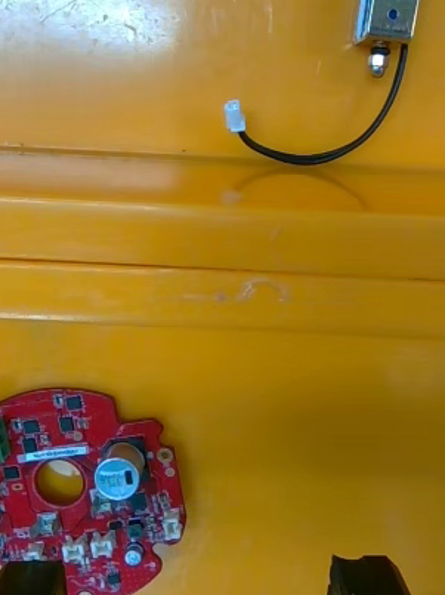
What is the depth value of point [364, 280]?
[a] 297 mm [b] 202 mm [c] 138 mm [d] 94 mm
c
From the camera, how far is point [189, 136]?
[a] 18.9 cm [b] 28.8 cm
a
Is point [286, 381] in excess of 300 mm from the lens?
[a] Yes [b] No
b
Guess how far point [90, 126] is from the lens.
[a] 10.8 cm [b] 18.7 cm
b
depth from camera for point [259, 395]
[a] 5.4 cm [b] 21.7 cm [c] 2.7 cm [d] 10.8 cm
b
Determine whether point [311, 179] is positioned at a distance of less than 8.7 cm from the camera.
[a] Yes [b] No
b
